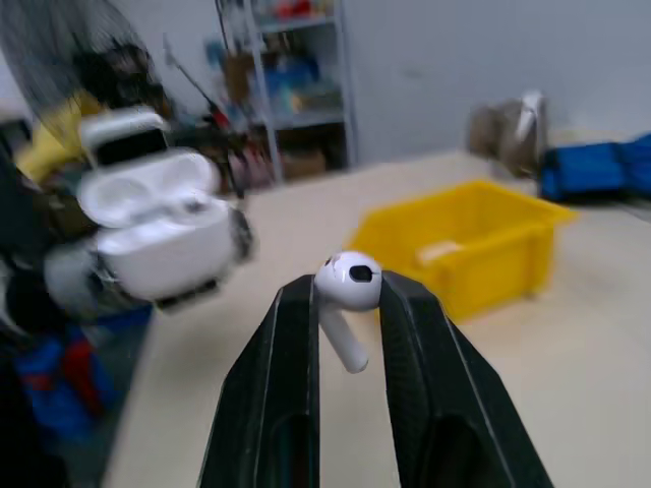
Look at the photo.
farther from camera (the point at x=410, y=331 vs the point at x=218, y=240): The point at x=218, y=240.
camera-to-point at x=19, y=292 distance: 309 mm.
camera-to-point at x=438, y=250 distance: 453 mm.
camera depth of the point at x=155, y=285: 171 mm.
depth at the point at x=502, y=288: 362 mm.
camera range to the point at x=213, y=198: 177 mm.
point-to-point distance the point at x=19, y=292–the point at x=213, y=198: 237 mm.
